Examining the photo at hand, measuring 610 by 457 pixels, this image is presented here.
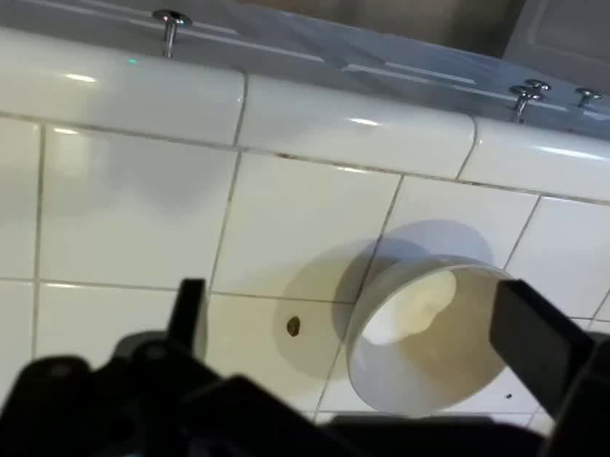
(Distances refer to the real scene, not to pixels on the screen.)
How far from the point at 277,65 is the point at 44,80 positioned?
14.7 cm

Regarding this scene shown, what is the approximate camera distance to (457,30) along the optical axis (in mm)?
1147

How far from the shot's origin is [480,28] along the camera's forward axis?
1.164m

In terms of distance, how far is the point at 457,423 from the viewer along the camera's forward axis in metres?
0.100

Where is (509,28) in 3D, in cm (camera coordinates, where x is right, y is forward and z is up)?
(42.7, 118.6, 42.1)

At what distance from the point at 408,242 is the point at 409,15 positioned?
84.4cm

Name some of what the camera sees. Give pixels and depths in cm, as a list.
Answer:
- pale grey-beige bowl [433, 346]: 41.0 cm

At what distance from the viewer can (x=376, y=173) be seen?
0.354 m

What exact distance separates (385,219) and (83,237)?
0.651ft

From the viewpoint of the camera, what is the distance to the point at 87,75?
274mm

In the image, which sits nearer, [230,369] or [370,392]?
[370,392]

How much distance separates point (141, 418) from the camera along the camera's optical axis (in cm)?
11.1

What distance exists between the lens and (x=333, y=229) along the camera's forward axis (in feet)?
1.196

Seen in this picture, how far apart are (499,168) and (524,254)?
82 mm

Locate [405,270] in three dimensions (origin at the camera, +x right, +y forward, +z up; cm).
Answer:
(6.5, 35.8, -2.8)

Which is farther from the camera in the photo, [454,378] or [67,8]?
[454,378]

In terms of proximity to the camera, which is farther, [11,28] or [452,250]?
[452,250]

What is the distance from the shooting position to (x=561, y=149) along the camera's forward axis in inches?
15.26
